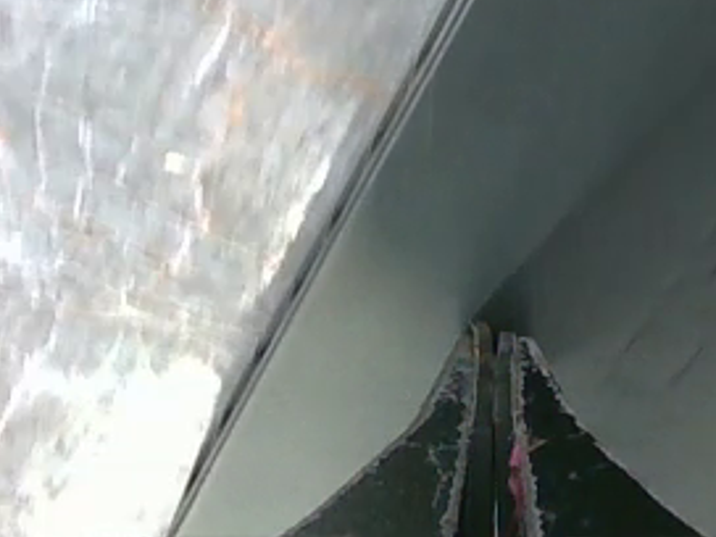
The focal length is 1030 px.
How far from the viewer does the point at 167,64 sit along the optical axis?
0.16 meters

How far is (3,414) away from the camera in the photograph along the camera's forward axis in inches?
8.04

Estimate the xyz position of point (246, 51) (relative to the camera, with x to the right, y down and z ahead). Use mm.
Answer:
(-16, -33, 157)

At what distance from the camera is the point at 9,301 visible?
189mm

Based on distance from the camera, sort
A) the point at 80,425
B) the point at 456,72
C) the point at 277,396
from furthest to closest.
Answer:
1. the point at 80,425
2. the point at 277,396
3. the point at 456,72

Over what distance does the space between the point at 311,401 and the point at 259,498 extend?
0.02m

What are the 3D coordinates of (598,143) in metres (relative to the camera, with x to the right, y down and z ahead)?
(0.038, -0.020, 0.157)

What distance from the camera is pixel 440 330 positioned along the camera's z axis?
172 millimetres

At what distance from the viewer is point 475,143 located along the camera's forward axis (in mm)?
159

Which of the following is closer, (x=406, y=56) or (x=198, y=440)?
(x=406, y=56)

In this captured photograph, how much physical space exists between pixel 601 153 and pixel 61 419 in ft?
0.37

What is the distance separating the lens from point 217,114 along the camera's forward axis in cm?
16.4

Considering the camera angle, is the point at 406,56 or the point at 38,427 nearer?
the point at 406,56

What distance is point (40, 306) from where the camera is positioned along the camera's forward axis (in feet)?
0.62

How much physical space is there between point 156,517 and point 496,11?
0.410 feet

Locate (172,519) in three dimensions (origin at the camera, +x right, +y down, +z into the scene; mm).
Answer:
(-36, 50, 215)

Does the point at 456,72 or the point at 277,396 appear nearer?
the point at 456,72

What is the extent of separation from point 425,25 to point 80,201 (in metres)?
0.07

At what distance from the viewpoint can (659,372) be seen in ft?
0.56

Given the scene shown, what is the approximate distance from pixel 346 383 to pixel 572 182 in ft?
0.17

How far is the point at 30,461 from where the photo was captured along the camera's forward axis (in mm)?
210

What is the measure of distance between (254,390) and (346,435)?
18 mm

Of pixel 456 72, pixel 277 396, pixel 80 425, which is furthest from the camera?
pixel 80 425
